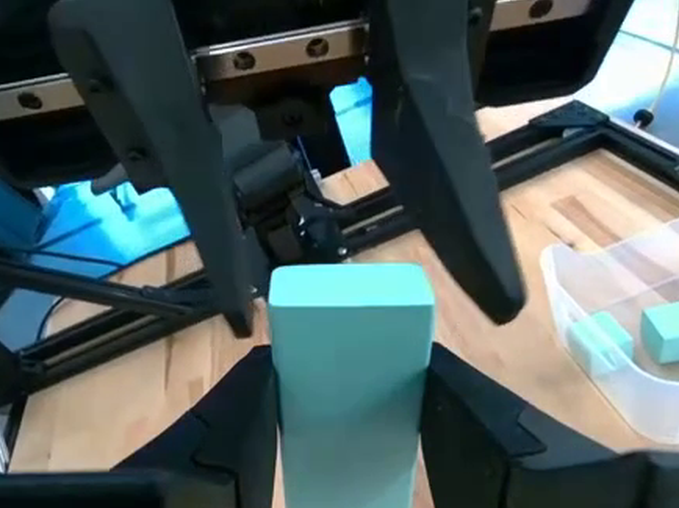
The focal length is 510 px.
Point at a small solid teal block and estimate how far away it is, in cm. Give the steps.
Position in the image: (599, 338)
Endpoints: (583, 319), (615, 365)
Apparent size = sqrt((615 - 583)**2 + (365 - 319)**2) = 56 px
Actual size ~ 3.4 cm
Depth = focal length * actual size / apparent size = 510 * 3.4 / 56 = 31.0 cm
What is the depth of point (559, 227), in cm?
49.1
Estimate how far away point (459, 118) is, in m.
0.100
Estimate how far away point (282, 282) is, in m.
0.097
